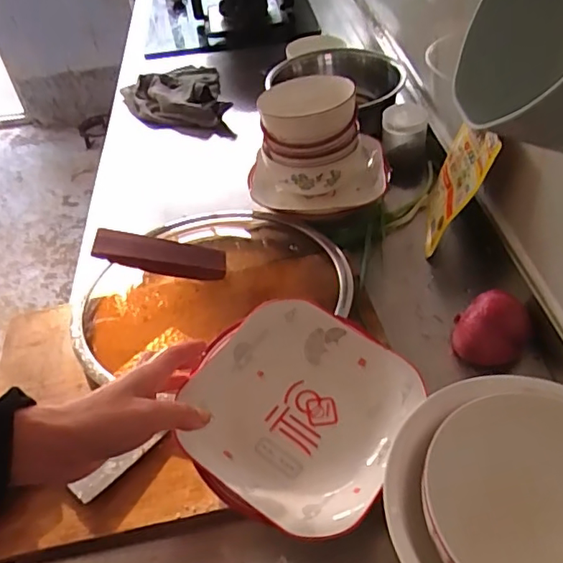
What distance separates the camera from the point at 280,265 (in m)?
0.72

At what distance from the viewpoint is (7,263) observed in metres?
1.97

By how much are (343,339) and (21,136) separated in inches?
100.73

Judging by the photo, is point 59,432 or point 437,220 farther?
point 437,220

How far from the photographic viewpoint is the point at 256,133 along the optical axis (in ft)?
3.47

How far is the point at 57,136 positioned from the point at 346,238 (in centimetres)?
217.4

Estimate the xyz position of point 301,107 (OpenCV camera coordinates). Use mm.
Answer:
(26, -226, 713)

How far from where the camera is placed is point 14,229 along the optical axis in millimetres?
2135

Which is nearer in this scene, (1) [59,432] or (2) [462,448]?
(1) [59,432]

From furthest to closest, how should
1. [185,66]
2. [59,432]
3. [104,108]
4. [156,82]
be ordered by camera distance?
[104,108], [185,66], [156,82], [59,432]

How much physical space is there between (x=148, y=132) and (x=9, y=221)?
53.34 inches

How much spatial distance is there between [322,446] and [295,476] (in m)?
0.04

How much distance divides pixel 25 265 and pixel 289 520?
1.77 m

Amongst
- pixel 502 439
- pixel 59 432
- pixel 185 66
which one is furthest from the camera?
pixel 185 66

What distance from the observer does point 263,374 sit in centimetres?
54.7

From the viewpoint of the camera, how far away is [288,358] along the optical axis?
21.65 inches

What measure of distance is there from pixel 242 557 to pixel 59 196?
6.630ft

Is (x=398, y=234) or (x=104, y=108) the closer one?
(x=398, y=234)

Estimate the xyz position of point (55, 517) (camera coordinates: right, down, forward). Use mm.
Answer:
(-207, 217, 505)

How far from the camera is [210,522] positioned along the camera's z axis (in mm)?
509

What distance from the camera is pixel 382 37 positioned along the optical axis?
3.587 feet

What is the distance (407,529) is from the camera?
42.1 cm

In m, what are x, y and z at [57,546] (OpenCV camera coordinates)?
(-0.200, 0.236, 0.490)
